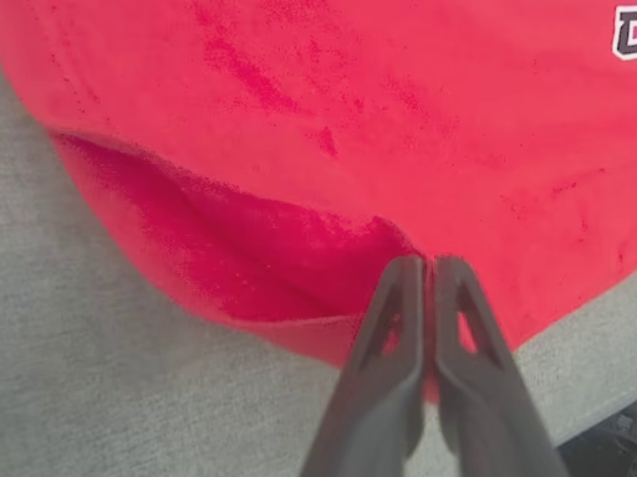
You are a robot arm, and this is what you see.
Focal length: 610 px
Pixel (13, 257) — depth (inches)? Roughly 5.8 in.
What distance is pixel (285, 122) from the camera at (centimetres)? Roughly 16.9 cm.
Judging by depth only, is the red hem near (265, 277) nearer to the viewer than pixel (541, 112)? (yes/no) Yes.
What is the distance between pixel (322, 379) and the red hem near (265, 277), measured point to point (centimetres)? Roughly 4.0 cm.
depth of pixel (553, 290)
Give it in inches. Roughly 8.1 in.
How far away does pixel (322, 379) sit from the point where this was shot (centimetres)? Roughly 18.1 cm.
